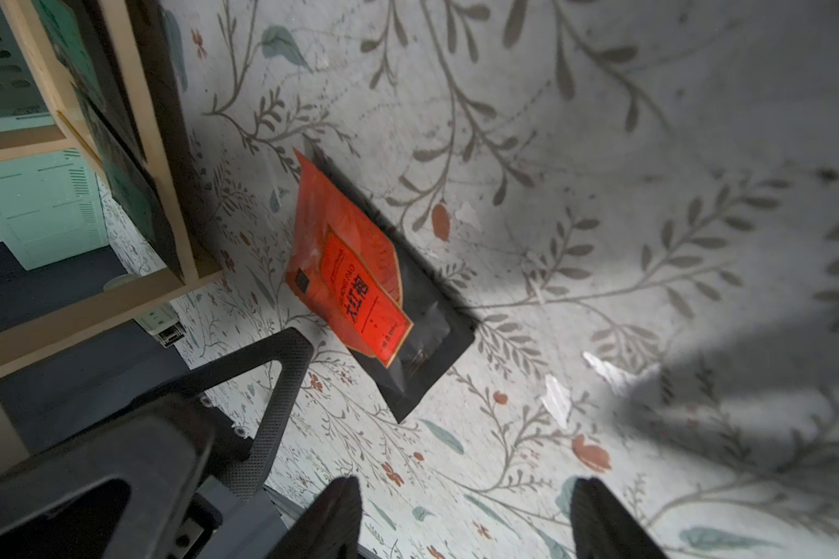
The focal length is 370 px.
From the end effector's own viewpoint, up or down to point at the bag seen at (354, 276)?
Options: up | down

up

Compared with the jaws, is the bag on the left or the right?
Options: right | left

left

Compute the depth of the bag in camera coordinates.
Options: 10 centimetres | 15 centimetres

15 centimetres

